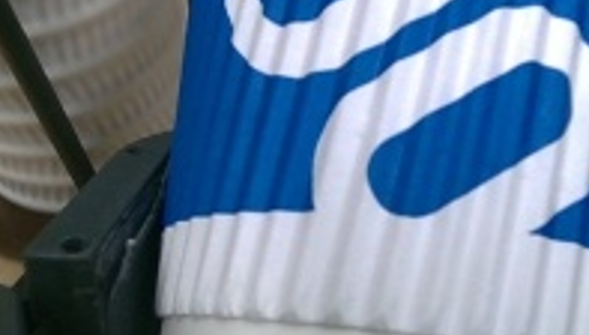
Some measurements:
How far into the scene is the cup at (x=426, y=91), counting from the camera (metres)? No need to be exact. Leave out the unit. 0.06
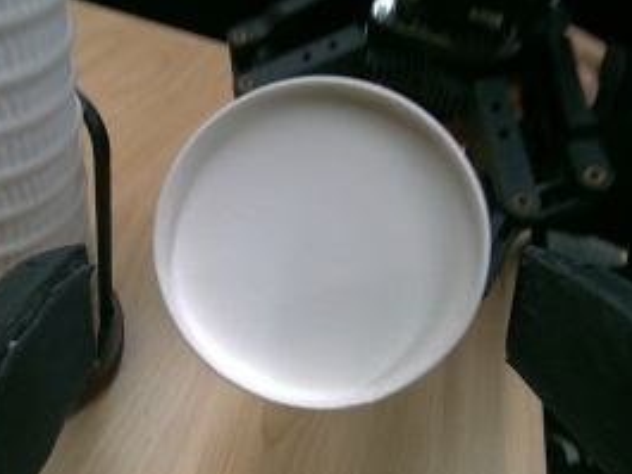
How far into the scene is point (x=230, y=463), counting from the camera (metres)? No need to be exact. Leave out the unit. 0.22
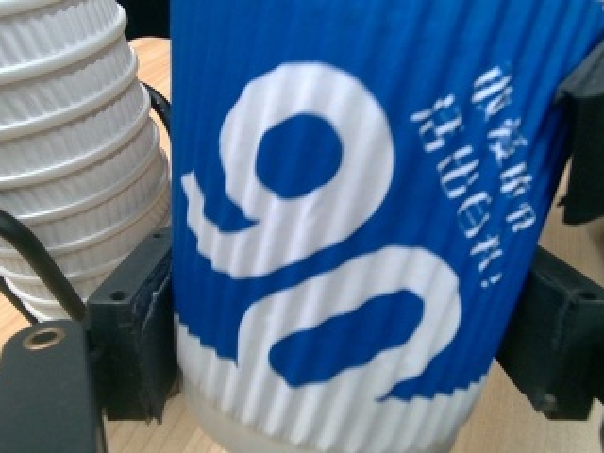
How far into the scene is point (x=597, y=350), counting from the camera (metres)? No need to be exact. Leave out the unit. 0.07
